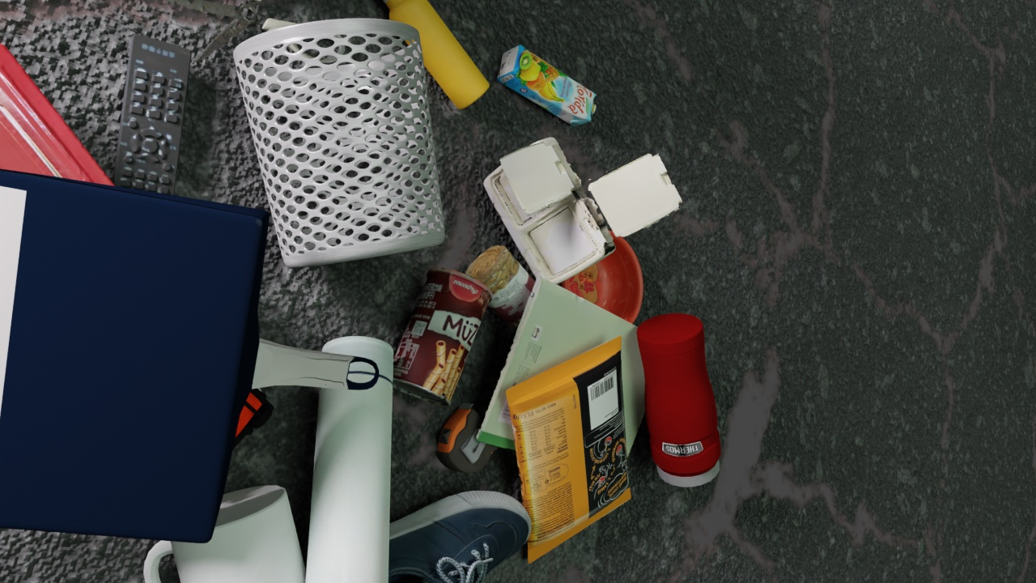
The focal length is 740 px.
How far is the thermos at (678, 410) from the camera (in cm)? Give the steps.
Opposite edges: (667, 313), (693, 486)
Real size across the line of sight ≈ 21.2 cm
Size in pixels = √((693 - 667)² + (486 - 313)²) = 175 px
Distance = focal length × real size / size in pixels = 740 × 21.2 / 175 = 89.6 cm
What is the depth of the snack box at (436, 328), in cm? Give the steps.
Opposite edges: (462, 273), (414, 395)
Real size across the line of sight ≈ 13.0 cm
Size in pixels = √((462 - 414)² + (395 - 273)²) = 131 px
Distance = focal length × real size / size in pixels = 740 × 13.0 / 131 = 73.4 cm
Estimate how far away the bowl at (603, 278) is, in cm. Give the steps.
Opposite edges: (560, 283), (635, 321)
Real size across the line of sight ≈ 10.0 cm
Size in pixels = √((635 - 560)² + (321 - 283)²) = 84 px
Distance = focal length × real size / size in pixels = 740 × 10.0 / 84 = 88.1 cm
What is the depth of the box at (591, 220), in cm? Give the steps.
Opposite edges: (511, 237), (657, 154)
Real size across the line of sight ≈ 16.8 cm
Size in pixels = √((657 - 511)² + (237 - 154)²) = 168 px
Distance = focal length × real size / size in pixels = 740 × 16.8 / 168 = 74.0 cm
